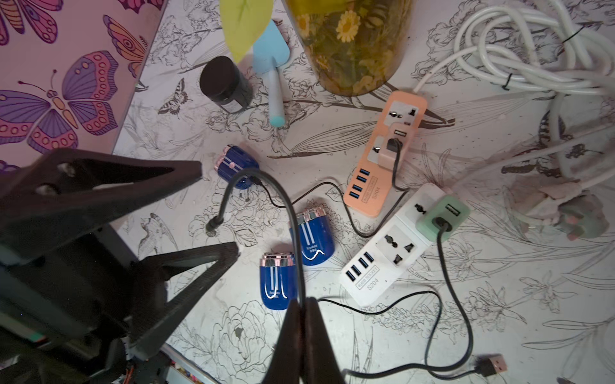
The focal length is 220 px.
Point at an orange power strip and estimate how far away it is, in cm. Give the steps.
Pixel: (400, 115)
Opposite edges: (358, 211), (411, 94)
Size in the image = sqrt((411 - 358)^2 + (211 - 94)^2) = 128 px
Actual size ≈ 15.9 cm
Distance from the camera = focal length * actual size / size in the image = 220 * 15.9 / 128 = 27.3 cm
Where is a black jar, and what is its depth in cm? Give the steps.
Pixel: (225, 85)
Opposite edges: (213, 101), (239, 70)
Size in the image = sqrt((239 - 213)^2 + (101 - 70)^2) = 40 px
Actual size ≈ 6.3 cm
Distance from the camera = focal length * actual size / size in the image = 220 * 6.3 / 40 = 34.6 cm
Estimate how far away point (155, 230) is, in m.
0.42
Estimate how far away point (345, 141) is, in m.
0.33
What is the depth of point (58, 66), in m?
0.46
